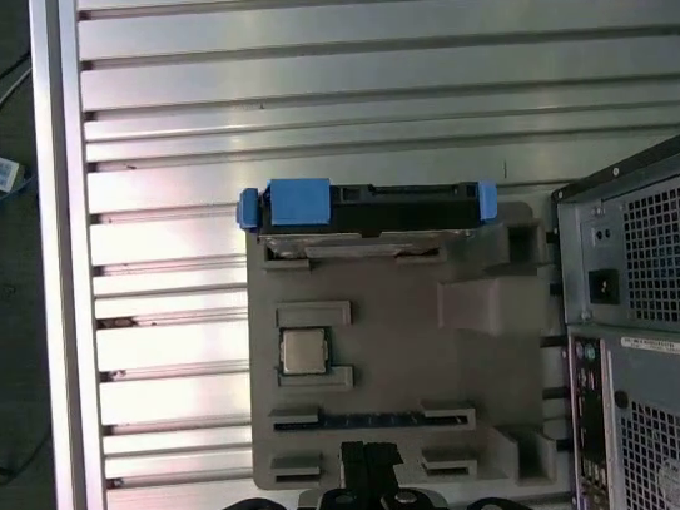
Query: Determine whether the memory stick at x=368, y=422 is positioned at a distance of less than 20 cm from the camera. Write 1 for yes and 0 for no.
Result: 0
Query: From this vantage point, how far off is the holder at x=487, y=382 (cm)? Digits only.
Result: 37.0
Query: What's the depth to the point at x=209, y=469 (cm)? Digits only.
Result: 36.5
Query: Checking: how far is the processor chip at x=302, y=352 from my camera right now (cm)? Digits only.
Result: 35.6
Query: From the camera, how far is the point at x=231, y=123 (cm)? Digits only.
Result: 38.7
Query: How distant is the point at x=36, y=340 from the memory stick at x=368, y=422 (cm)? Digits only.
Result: 112.6
